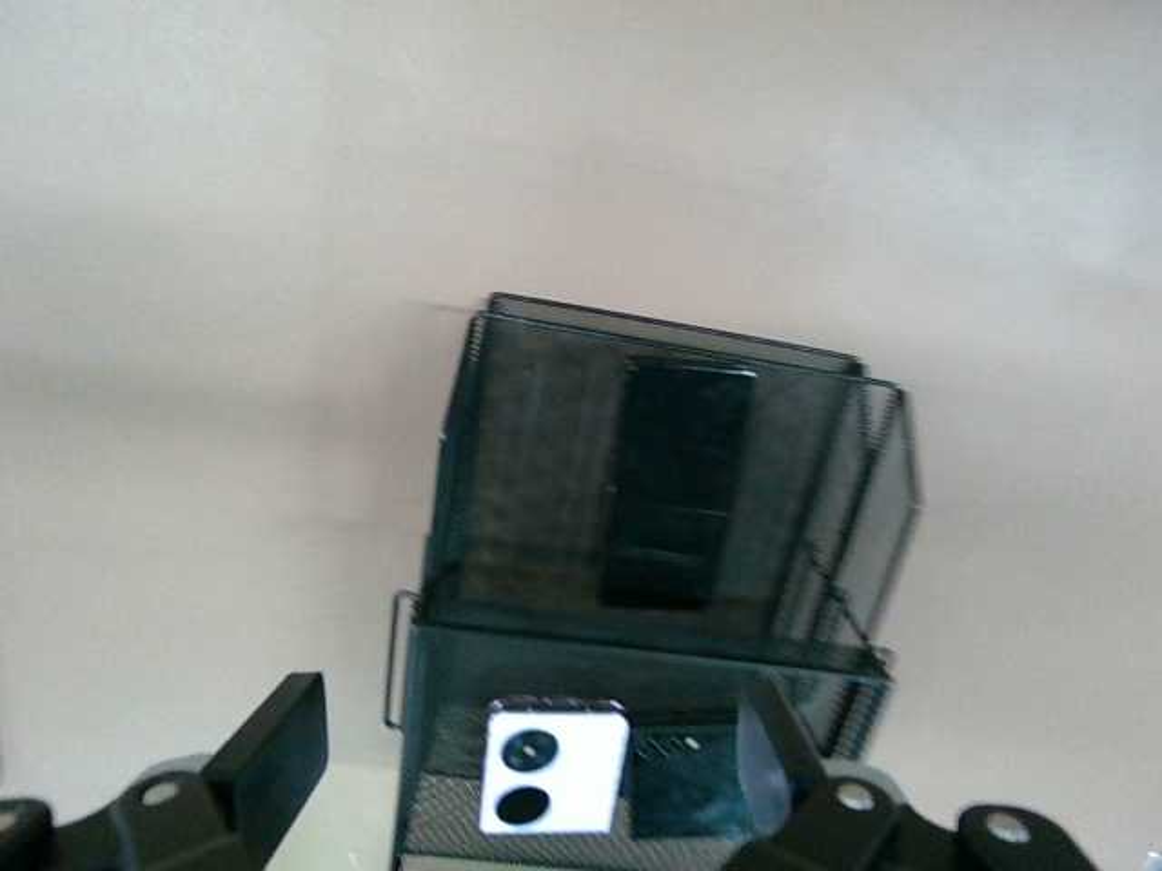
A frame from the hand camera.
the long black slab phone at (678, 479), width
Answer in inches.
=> 3.4 in
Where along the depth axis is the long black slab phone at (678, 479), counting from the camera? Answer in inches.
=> 18.8 in
